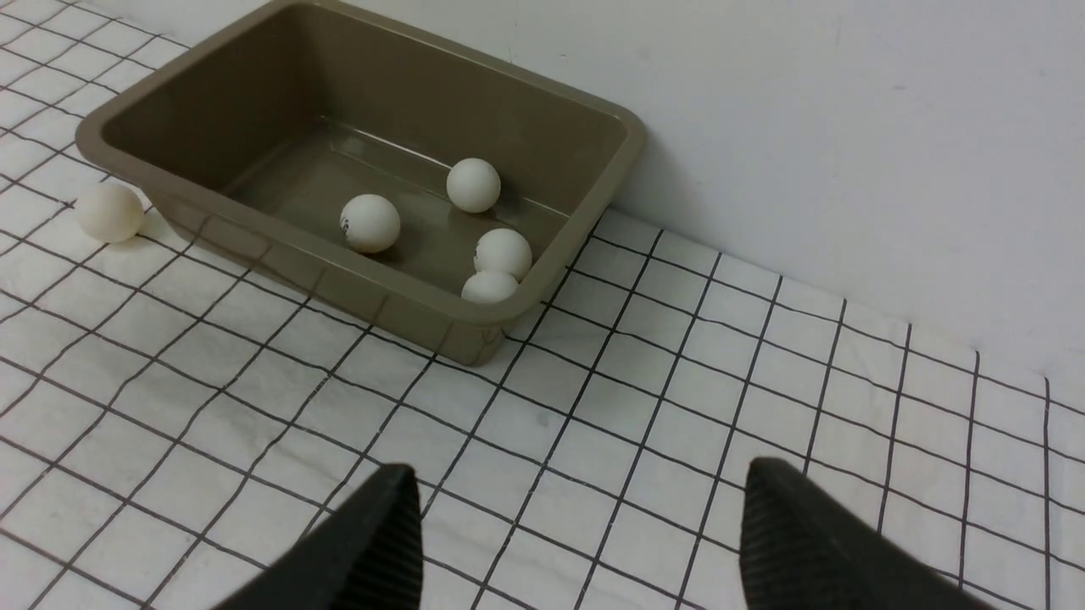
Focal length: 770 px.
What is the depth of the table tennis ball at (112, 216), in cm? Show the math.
Real size ≈ 4.3 cm
Edges: (91, 187), (128, 237)
Size in pixels = √((128 - 91)² + (237 - 187)²) = 62 px
Distance from the camera = focal length × real size / size in pixels = 770 × 4.3 / 62 = 53.4 cm
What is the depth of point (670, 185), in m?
0.57
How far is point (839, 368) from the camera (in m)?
0.53
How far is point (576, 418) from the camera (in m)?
0.47
